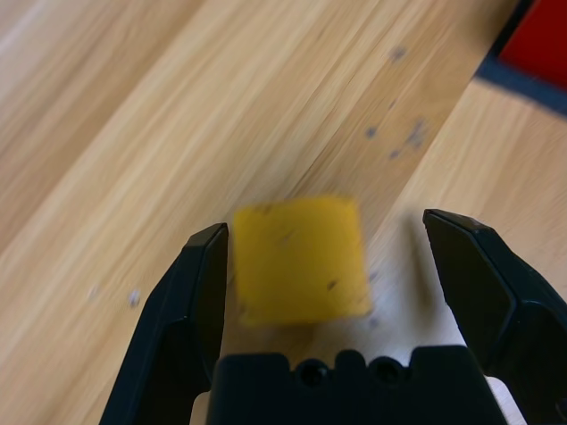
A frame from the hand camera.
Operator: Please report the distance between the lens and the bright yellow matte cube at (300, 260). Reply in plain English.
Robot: From the lens, the bright yellow matte cube at (300, 260) is about 0.14 meters away.
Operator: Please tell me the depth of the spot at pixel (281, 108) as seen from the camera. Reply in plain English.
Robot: The depth of the spot at pixel (281, 108) is 0.17 meters.
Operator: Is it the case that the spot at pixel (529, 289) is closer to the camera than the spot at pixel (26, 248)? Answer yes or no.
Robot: Yes.
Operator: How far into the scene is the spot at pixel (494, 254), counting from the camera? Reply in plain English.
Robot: The spot at pixel (494, 254) appears at a camera distance of 0.09 meters.
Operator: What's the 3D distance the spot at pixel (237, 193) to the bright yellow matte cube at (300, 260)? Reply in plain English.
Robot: The real-world distance between the spot at pixel (237, 193) and the bright yellow matte cube at (300, 260) is approximately 0.05 meters.
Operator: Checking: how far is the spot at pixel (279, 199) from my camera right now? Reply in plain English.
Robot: Looking through the camera, the spot at pixel (279, 199) is about 0.16 meters away.
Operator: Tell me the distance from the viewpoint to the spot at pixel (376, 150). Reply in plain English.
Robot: The camera sees the spot at pixel (376, 150) at a depth of 0.16 meters.
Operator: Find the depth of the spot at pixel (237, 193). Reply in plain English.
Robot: The z-distance from the camera to the spot at pixel (237, 193) is 0.16 meters.
